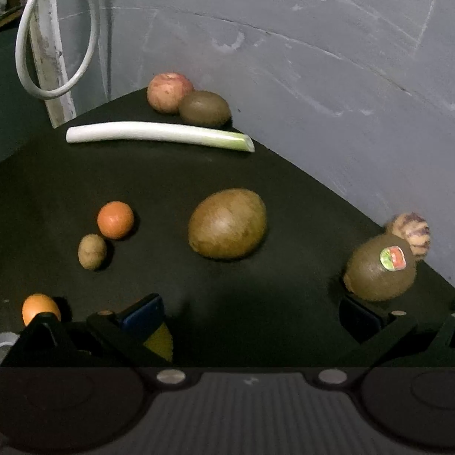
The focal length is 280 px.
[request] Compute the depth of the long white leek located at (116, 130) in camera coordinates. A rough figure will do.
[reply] 30 centimeters
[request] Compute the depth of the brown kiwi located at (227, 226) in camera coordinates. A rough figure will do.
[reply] 21 centimeters
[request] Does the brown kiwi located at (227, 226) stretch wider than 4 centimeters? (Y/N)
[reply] Y
